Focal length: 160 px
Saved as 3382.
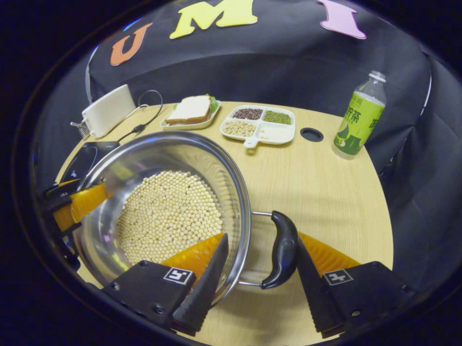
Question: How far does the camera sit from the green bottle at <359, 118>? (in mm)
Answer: ~175 millimeters

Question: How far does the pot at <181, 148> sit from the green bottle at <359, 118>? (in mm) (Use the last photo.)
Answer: ~289 millimeters

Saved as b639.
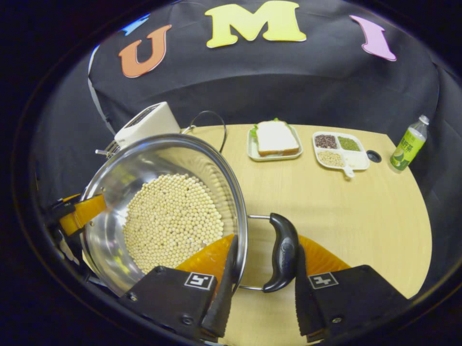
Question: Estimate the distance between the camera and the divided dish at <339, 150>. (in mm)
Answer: ~338 millimeters

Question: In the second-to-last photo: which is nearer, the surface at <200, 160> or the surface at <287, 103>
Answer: The surface at <200, 160>

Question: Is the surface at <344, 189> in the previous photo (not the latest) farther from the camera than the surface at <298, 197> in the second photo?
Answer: No

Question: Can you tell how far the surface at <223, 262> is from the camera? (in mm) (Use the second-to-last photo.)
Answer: ~112 millimeters

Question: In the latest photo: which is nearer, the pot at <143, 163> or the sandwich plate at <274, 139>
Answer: The pot

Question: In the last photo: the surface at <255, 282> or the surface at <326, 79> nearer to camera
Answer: The surface at <255, 282>

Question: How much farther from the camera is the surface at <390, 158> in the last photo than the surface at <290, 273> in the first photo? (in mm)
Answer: 170 millimeters

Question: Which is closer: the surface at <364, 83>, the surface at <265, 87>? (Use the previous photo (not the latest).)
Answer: The surface at <364, 83>

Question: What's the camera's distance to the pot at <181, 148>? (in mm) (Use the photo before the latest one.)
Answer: ~211 millimeters

